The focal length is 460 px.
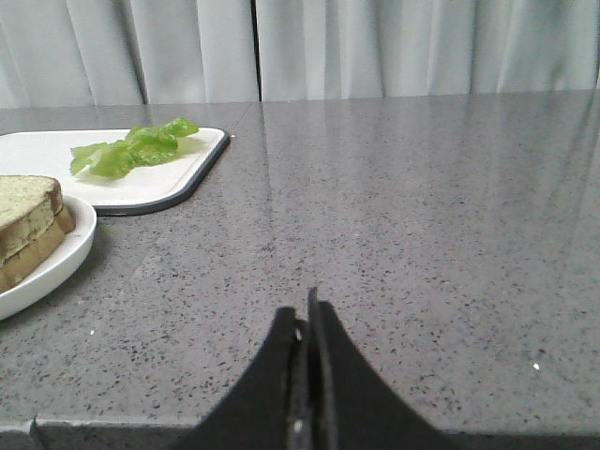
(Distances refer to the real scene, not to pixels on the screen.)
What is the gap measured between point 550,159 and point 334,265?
287 millimetres

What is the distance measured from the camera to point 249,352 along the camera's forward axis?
23.1cm

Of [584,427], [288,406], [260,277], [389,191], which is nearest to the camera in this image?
[288,406]

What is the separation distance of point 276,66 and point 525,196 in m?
0.474

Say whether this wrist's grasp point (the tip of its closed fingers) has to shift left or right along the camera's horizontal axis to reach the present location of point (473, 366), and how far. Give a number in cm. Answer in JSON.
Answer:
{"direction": "right", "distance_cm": 8.0}

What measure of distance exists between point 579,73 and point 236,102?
0.532 meters

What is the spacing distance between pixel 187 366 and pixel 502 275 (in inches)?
7.49

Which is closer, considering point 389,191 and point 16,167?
point 389,191

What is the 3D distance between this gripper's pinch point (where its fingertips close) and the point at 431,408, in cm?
10.9

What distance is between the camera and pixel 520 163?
449 millimetres

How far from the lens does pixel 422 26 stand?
68.8cm

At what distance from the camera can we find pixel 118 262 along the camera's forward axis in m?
0.318

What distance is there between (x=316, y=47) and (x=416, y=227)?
467 mm

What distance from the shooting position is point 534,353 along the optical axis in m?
0.222

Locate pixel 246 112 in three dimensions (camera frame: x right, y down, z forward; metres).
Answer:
(-0.077, -0.155, 0.701)

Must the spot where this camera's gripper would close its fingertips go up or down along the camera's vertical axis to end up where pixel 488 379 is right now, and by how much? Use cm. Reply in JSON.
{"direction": "down", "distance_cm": 4.2}

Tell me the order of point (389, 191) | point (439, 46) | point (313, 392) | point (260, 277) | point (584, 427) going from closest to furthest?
point (313, 392) → point (584, 427) → point (260, 277) → point (389, 191) → point (439, 46)

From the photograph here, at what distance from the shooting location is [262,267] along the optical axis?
0.303 m

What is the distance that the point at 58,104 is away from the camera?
2.577 ft

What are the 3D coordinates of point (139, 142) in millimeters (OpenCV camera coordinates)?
(-166, -75, 489)

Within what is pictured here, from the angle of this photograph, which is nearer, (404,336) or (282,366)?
(282,366)

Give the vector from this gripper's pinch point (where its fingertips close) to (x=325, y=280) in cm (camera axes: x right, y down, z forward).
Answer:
(1.5, 0.9, 16.8)

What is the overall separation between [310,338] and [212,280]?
205mm

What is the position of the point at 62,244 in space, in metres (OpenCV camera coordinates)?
(-0.170, 0.022, 0.338)

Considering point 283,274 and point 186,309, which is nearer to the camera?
point 186,309

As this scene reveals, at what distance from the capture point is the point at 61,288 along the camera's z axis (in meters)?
0.293

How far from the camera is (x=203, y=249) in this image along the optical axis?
327 mm
